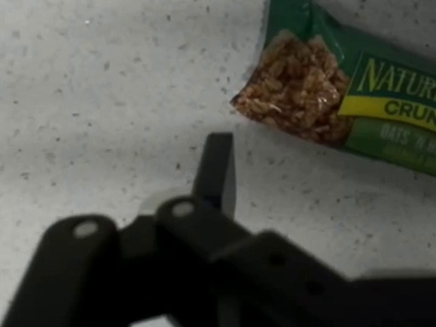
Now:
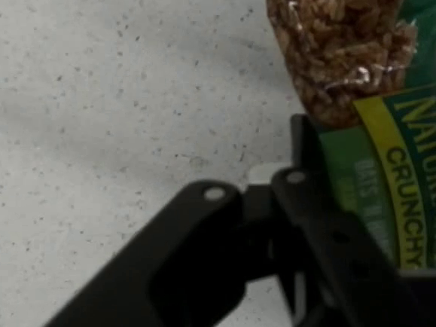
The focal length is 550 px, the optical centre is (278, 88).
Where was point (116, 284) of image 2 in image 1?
on the gripper
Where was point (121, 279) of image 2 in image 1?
on the gripper
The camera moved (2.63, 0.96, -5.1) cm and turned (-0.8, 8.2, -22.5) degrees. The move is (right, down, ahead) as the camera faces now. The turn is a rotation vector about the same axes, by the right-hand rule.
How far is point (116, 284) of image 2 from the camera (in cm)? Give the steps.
In image 1: it moves with the camera, so can't triangulate
Depth: about 9.2 cm
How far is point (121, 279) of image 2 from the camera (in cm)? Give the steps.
In image 1: it moves with the camera, so can't triangulate
Depth: about 9.3 cm
